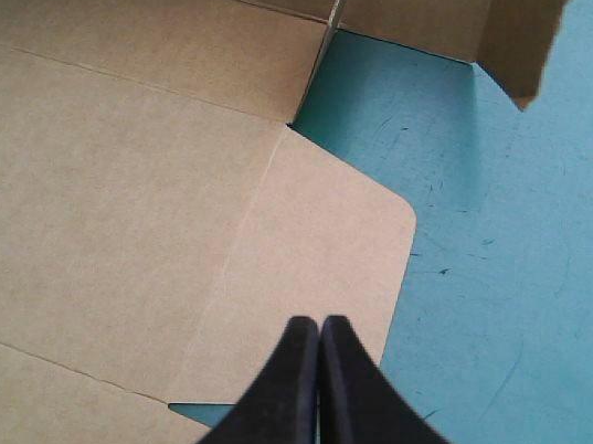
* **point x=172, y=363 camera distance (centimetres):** 29.0
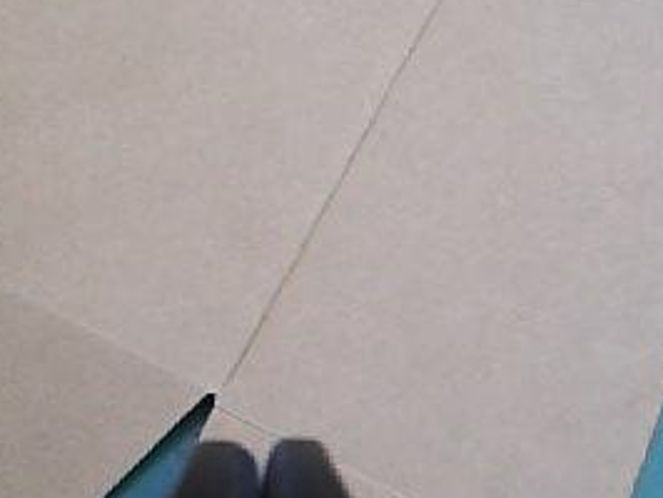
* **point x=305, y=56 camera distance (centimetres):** 35.5
